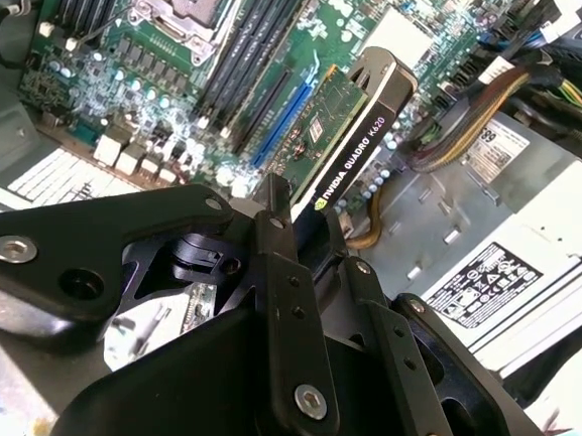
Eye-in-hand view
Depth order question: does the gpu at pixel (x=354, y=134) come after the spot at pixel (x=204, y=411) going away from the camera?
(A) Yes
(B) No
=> A
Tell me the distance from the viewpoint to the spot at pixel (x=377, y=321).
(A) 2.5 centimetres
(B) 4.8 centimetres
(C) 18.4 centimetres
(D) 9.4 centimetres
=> D
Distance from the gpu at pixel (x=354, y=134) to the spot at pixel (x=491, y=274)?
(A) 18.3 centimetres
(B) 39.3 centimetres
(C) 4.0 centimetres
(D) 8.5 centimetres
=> A
